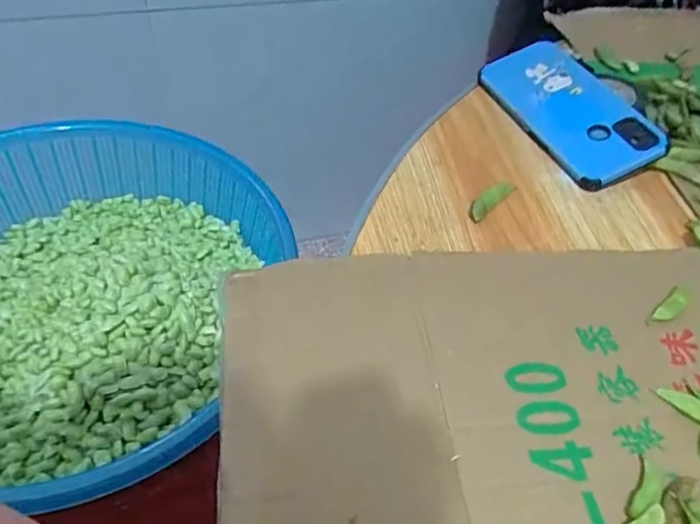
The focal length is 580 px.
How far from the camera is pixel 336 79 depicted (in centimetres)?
101.0

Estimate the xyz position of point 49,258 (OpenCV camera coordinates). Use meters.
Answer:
(-0.312, -0.004, 0.601)

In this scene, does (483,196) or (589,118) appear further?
(589,118)

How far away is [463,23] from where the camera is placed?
41.35 inches

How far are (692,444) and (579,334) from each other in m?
0.08

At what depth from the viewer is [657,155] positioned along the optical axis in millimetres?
437

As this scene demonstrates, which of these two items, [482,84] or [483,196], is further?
[482,84]

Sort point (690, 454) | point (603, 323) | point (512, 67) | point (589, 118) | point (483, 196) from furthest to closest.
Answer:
1. point (512, 67)
2. point (589, 118)
3. point (483, 196)
4. point (603, 323)
5. point (690, 454)

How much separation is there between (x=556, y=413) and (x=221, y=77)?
691mm

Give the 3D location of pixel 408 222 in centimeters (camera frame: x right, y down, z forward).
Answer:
(4.1, -2.8, 40.8)

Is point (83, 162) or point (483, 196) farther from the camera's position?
point (83, 162)

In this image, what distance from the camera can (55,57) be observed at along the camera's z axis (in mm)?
660

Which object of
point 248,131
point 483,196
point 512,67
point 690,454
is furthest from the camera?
point 248,131

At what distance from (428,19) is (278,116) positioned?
0.31 metres

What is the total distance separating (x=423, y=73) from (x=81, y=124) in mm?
719

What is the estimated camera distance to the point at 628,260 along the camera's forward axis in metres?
0.39

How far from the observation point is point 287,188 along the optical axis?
3.912 ft

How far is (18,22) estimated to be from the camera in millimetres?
574

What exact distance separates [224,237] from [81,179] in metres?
0.18

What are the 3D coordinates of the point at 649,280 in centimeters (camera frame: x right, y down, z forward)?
(19.6, 1.2, 38.0)

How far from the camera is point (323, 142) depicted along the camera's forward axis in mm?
1128

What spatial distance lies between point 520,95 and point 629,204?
0.13m

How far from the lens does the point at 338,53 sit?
0.95 metres
